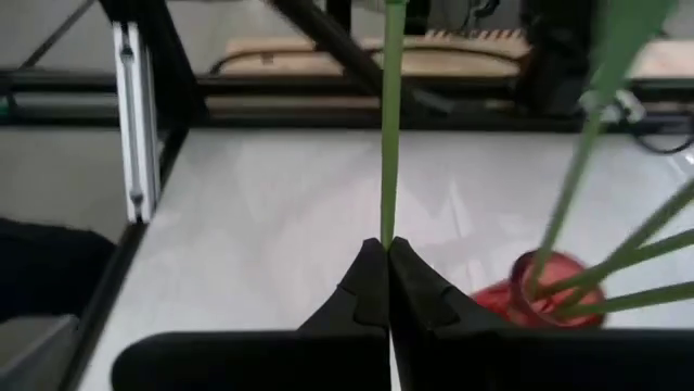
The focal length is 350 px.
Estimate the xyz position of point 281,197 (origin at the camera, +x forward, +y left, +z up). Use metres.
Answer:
(0.311, 0.063, 0.000)

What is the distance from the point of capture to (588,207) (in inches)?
11.84

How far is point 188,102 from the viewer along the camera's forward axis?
33.0 cm

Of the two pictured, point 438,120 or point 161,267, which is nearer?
point 161,267

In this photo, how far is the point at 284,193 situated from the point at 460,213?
15.4 cm

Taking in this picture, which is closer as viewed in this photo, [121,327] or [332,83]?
[121,327]

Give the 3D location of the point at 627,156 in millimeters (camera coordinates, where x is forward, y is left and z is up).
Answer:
(329, -260, 38)

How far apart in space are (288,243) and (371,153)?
0.378ft

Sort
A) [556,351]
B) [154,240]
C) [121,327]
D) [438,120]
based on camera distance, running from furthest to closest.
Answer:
[438,120], [154,240], [121,327], [556,351]

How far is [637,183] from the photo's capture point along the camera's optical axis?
0.313m

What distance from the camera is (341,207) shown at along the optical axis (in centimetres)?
30.4

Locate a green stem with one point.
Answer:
(390, 121)

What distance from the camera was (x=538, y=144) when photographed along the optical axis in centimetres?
33.7

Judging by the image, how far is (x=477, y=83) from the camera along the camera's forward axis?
0.360m

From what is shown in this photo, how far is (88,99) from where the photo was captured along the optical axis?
14.39 inches

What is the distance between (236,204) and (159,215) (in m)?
0.065

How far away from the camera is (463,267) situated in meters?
0.272

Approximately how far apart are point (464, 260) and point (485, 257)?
0.017 metres
